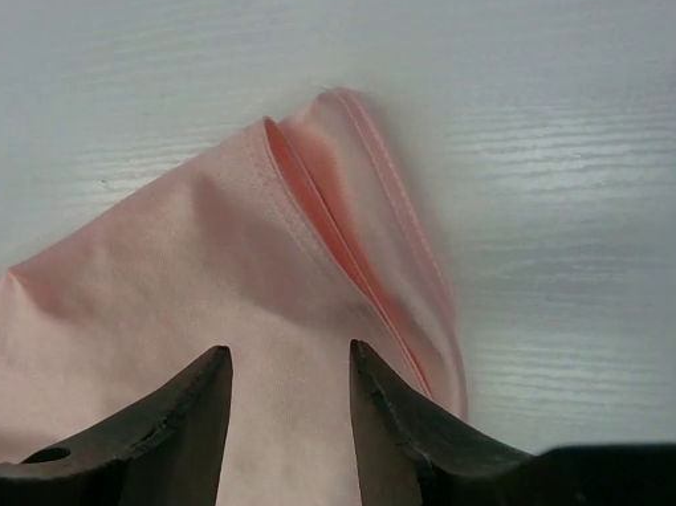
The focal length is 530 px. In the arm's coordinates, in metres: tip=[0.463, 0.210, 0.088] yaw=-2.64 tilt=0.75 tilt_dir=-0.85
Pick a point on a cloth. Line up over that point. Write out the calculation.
Cloth: at (276, 248)
Spot straight below the gripper: (321, 319)
Error right in the image ≈ -0.016 m
Error up in the image ≈ 0.027 m
Image right, in the arm's axes = (cos(yaw), sin(yaw)) = (cos(-2.64), sin(-2.64)) = (-0.877, -0.481)
Image up, in the arm's axes = (-sin(yaw), cos(yaw)) = (0.481, -0.877)
Move = error right × image right + error up × image up = -0.016 × (-0.877, -0.481) + 0.027 × (0.481, -0.877) = (0.027, -0.016) m
Target = tip + move = (0.463, 0.210) + (0.027, -0.016) = (0.490, 0.194) m
Distance to move = √(0.027² + (-0.016)²) = 0.031 m
Lined up already (within 0.02 m)? 0.031 ≥ 0.02, so no
